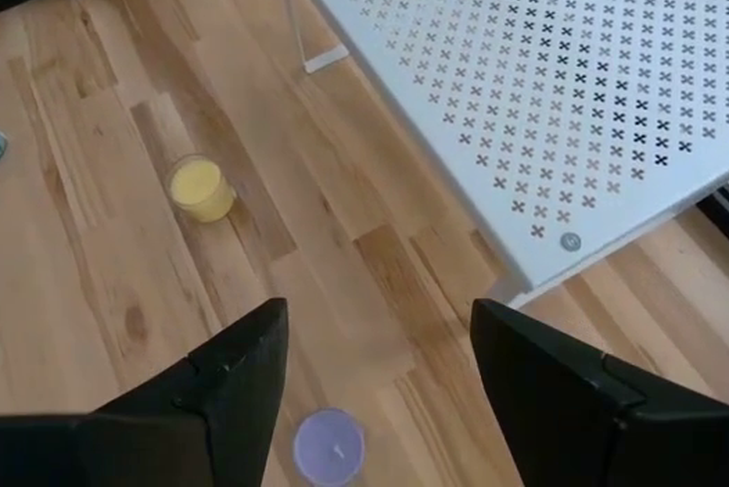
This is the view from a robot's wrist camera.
Give the sideways, vertical and forward/back distances from the fingertips to the purple candle at pixel 329,440. [cm]
2.0 centimetres left, 18.3 centimetres down and 14.5 centimetres forward
Give me the range from the camera to the yellow candle at pixel 203,194. [cm]
about 37.9 centimetres
Should you shift left or right to be lined up with the yellow candle at pixel 203,194?
left
